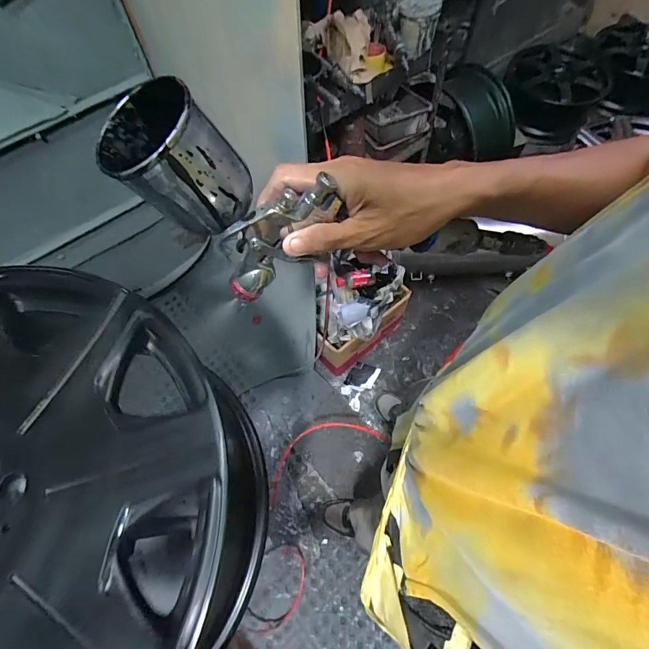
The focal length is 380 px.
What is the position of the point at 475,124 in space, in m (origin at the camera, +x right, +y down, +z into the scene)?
(0.660, -0.873, 1.662)

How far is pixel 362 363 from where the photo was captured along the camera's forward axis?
58.81 inches

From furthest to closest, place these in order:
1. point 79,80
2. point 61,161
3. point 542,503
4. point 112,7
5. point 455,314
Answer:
point 455,314, point 61,161, point 79,80, point 112,7, point 542,503

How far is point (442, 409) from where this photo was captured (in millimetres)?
358

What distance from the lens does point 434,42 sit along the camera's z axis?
1.127 meters

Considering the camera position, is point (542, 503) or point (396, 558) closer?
point (542, 503)

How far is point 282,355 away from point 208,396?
3.511 ft

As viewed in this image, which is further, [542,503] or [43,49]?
[43,49]

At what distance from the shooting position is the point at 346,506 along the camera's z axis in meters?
1.225

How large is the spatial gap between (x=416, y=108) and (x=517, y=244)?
3.555 feet

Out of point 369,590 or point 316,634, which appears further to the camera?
point 316,634

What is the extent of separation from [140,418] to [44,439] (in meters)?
0.100

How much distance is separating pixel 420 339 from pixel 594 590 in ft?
4.643

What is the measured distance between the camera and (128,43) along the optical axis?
33.10 inches

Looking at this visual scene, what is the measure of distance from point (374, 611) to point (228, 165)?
0.464 meters

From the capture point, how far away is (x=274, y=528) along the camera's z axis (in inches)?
48.18

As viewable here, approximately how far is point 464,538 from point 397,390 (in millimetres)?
1183

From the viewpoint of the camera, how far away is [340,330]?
1275mm

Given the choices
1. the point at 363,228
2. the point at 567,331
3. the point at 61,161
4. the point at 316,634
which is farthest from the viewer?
the point at 316,634

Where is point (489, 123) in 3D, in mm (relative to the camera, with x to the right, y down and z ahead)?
(726, -885, 1674)

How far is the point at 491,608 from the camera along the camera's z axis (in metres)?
0.246

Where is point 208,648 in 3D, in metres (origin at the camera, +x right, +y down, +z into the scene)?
(-0.143, 0.400, 0.469)

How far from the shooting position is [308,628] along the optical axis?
1130mm
